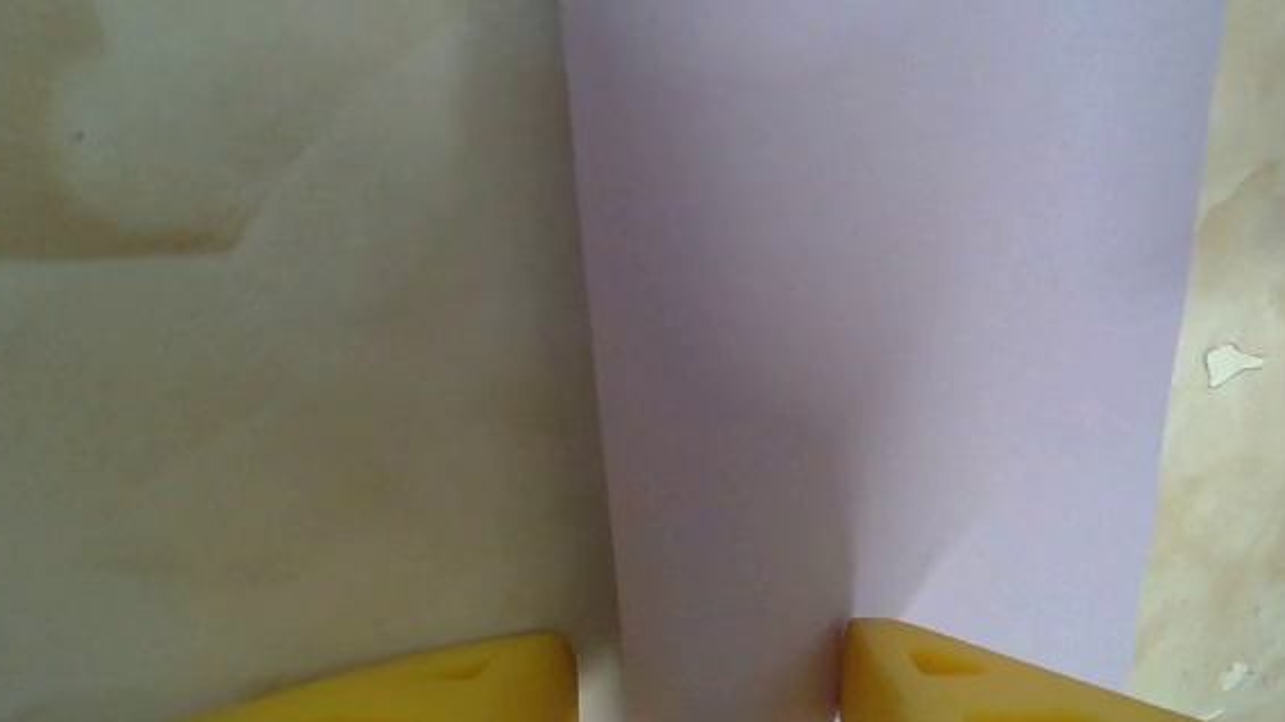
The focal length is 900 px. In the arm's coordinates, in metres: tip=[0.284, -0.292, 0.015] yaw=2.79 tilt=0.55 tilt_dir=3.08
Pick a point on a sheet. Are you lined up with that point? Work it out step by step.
Sheet: at (882, 191)
Going straight down, the gripper lands at: (692, 660)
Error right in the image ≈ 0.021 m
Error up in the image ≈ 0.047 m
Image right, in the arm's axes = (cos(yaw), sin(yaw)) = (cos(2.79), sin(2.79)) = (-0.939, 0.344)
Image up, in the arm's axes = (-sin(yaw), cos(yaw)) = (-0.344, -0.939)
Move = error right * image right + error up * image up = 0.021 * (-0.939, 0.344) + 0.047 * (-0.344, -0.939) = (-0.036, -0.037) m
Target = tip + move = (0.284, -0.292) + (-0.036, -0.037) = (0.248, -0.329) m
Length of the move = sqrt((-0.036)^2 + (-0.037)^2) = 0.052 m
Lined up (within 0.02 m)? 0.052 >= 0.02, so no
